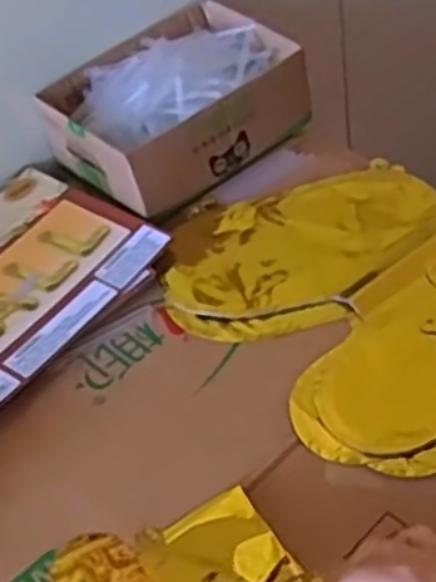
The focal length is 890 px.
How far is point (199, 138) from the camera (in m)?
0.680
